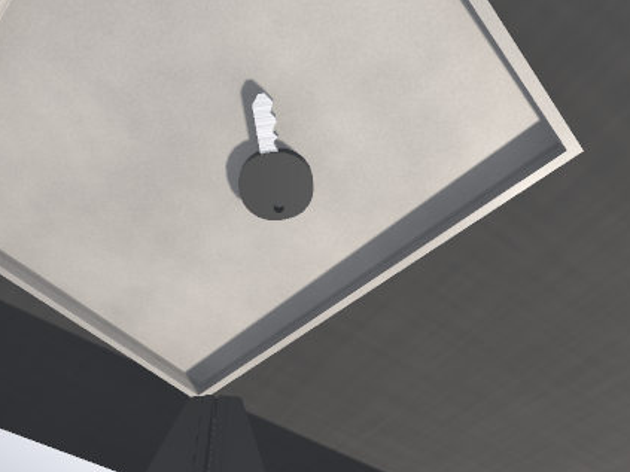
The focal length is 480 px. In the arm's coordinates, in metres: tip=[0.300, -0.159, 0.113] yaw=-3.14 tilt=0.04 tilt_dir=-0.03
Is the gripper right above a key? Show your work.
Key: at (273, 171)
Going straight down, the gripper lands at: (250, 202)
Offset right in the picture ≈ 0.008 m
Offset up in the picture ≈ 0.012 m
Picture right, in the arm's axes = (cos(yaw), sin(yaw)) = (cos(-3.14), sin(-3.14)) = (-1.000, -0.002)
Picture up, in the arm's axes = (-sin(yaw), cos(yaw)) = (0.002, -1.000)
Move = offset right * picture right + offset up * picture up = 0.008 * (-1.000, -0.002) + 0.012 * (0.002, -1.000) = (-0.008, -0.012) m
Goal = tip + move = (0.300, -0.159) + (-0.008, -0.012) = (0.292, -0.171) m
Distance to move = sqrt((-0.008)^2 + (-0.012)^2) = 0.014 m
Lined up (within 0.02 m)? 0.014 < 0.02, so yes
